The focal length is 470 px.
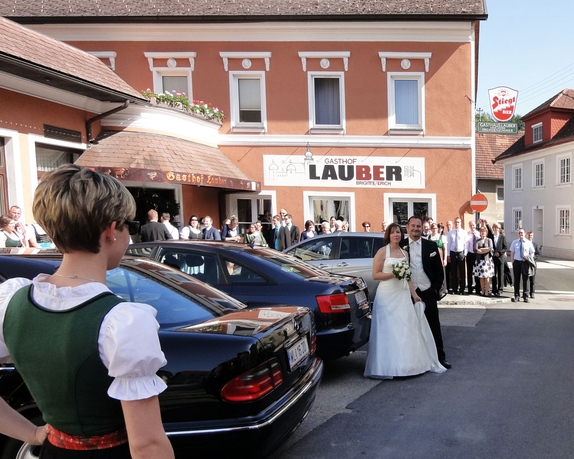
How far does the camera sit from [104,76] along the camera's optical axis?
1193cm

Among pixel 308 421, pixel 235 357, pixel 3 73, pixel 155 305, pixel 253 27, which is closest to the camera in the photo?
pixel 235 357

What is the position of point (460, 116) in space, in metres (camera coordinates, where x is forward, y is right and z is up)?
(15.44, 5.73, 3.73)

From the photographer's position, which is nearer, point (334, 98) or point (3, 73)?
point (3, 73)

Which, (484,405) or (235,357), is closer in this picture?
(235,357)

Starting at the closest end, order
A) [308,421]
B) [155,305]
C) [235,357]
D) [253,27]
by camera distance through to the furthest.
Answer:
[235,357]
[155,305]
[308,421]
[253,27]

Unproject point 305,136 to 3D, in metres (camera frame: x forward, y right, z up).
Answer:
(15.54, 0.63, 3.09)

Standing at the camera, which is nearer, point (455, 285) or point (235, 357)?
point (235, 357)

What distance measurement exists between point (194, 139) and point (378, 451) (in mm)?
12291

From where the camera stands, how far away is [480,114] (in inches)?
2389

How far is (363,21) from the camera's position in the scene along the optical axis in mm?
15078

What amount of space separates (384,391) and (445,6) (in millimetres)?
13900

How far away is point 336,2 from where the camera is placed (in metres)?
15.7

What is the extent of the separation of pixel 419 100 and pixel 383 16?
2891 mm

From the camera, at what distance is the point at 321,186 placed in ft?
51.5

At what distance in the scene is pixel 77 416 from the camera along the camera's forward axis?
133cm

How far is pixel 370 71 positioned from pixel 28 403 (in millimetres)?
14747

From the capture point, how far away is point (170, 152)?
13.0m

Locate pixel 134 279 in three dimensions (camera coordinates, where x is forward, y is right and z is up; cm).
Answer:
(354, -116, -38)

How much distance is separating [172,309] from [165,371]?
731 mm

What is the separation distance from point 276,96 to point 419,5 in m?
5.49

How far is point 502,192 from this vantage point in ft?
132

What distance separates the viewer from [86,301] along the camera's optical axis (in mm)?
1297
